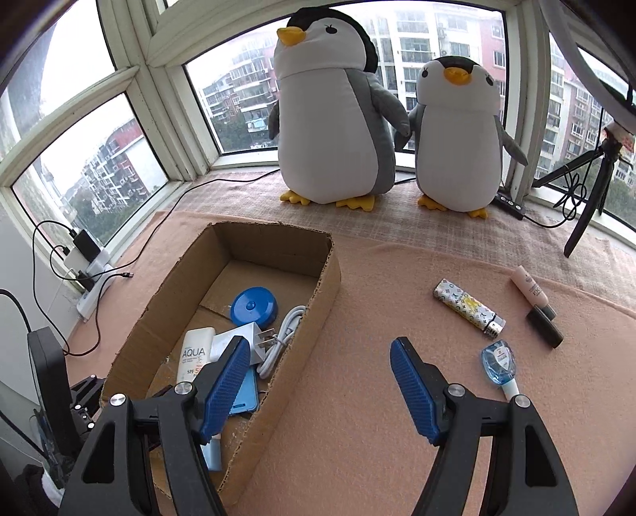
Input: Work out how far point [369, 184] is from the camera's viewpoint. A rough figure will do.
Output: about 31 cm
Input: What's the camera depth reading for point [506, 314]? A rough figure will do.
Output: about 19 cm
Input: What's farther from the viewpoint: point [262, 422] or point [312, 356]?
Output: point [312, 356]
